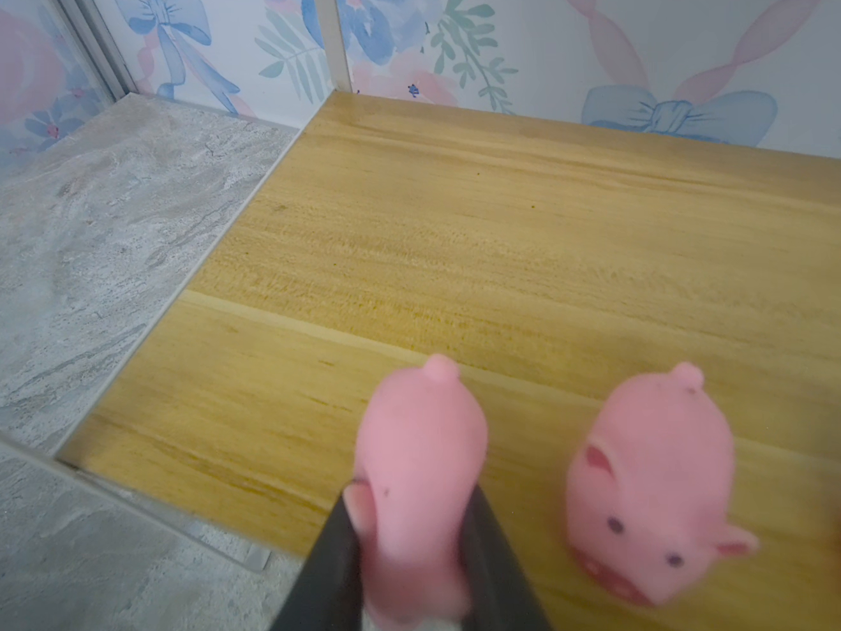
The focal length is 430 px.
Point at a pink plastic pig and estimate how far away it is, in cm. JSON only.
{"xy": [649, 478], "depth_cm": 9.0}
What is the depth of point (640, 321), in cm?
14.3
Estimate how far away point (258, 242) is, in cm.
17.3
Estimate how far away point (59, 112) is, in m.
0.572
